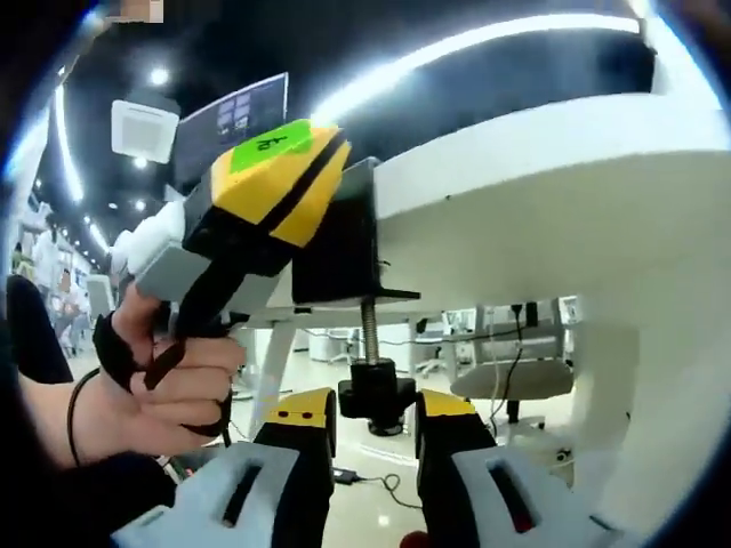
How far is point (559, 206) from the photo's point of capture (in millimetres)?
65

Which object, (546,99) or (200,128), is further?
(546,99)

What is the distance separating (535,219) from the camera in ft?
0.25

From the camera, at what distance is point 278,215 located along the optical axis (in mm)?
81

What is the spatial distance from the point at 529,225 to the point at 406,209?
0.05 metres

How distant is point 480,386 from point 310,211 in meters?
0.96

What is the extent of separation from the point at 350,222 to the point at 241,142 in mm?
931

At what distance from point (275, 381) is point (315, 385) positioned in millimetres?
2455

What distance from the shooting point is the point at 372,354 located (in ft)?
0.33

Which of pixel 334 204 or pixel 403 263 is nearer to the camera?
pixel 334 204

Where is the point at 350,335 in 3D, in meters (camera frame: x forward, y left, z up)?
(3.397, 0.395, -0.877)

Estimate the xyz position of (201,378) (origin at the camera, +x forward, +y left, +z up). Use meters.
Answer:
(0.092, 0.091, -0.054)

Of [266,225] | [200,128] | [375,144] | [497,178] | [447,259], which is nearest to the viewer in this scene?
[497,178]

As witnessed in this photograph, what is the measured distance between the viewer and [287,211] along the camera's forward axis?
0.08m

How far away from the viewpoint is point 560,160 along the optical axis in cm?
4.8

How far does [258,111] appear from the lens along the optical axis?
0.68 m

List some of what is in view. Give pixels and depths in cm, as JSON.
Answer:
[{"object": "knob", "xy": [375, 400], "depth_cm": 8.9}]

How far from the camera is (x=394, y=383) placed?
94mm
